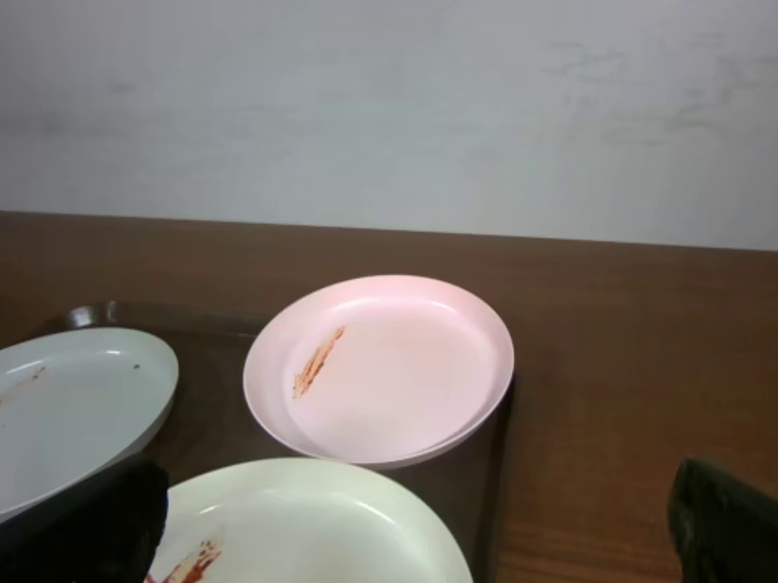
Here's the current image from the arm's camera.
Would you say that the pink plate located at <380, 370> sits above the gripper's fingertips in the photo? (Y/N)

Y.

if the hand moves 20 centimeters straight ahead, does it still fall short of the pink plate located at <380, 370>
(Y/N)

Y.

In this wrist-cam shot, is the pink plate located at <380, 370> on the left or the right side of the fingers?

Left.

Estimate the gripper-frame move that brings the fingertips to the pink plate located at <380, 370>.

2.9 centimeters to the left, 15.1 centimeters down and 26.8 centimeters forward.

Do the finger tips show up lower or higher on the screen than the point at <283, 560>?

Higher.

